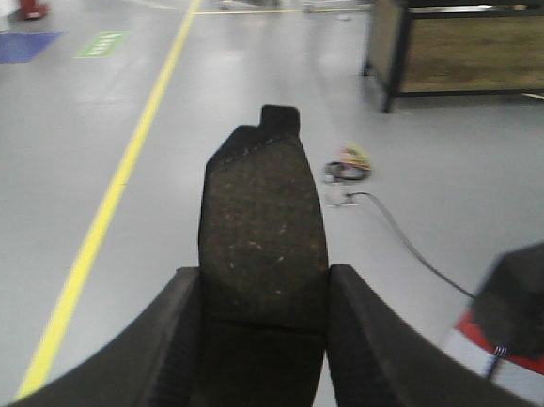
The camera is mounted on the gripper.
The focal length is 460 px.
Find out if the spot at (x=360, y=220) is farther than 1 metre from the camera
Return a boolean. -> True
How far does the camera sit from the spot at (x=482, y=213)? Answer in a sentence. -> Relative to the camera, the spot at (x=482, y=213) sits at a depth of 1.86 metres.
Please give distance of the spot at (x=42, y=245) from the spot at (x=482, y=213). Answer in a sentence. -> Going straight from the spot at (x=42, y=245) to the spot at (x=482, y=213) covers 1.67 metres.
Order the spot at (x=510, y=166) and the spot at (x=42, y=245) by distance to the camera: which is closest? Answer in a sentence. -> Of the spot at (x=510, y=166) and the spot at (x=42, y=245), the one in front from the camera's view is the spot at (x=42, y=245).
